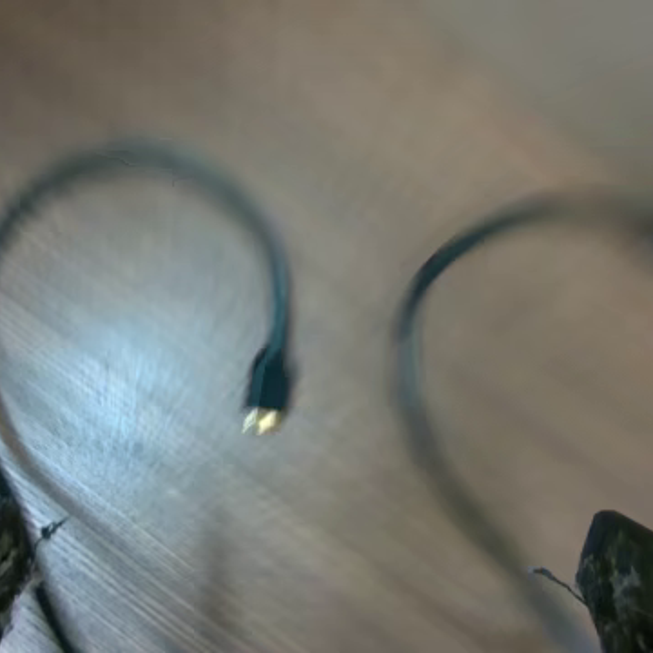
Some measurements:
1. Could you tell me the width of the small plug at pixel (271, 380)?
Maybe 0.017 meters.
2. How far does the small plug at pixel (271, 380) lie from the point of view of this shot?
It's 0.229 meters away.
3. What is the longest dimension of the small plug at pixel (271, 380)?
About 0.033 meters.
